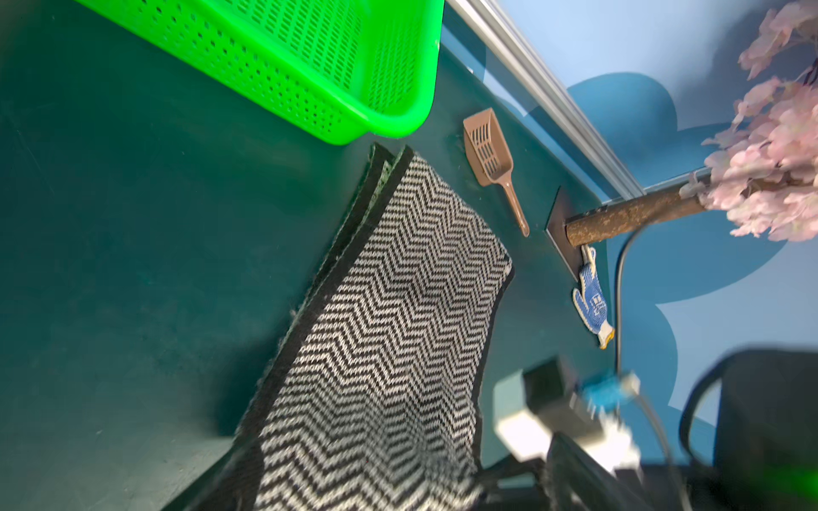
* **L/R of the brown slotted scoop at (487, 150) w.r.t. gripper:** Right.
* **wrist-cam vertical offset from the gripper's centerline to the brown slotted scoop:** Up by 40 mm.
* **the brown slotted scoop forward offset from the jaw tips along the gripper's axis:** 406 mm.
